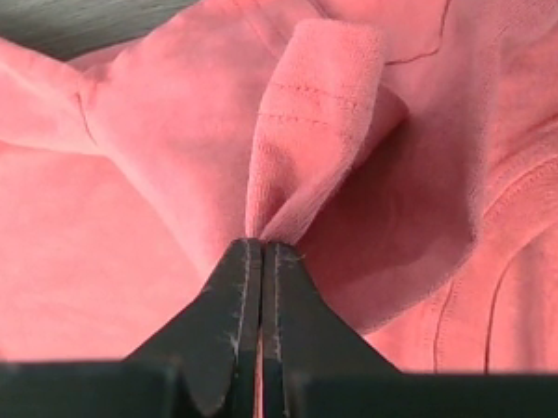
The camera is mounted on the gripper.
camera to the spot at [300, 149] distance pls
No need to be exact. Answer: 143 millimetres
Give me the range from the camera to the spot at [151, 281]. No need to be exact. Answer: 382 millimetres
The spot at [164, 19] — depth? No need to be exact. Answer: 327 millimetres
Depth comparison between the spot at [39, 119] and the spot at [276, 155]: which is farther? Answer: the spot at [39, 119]
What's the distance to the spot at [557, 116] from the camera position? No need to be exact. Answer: 225 millimetres
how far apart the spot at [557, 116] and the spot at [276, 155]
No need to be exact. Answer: 120 millimetres
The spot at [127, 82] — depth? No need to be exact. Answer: 302 millimetres
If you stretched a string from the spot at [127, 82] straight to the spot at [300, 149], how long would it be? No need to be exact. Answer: 178 millimetres
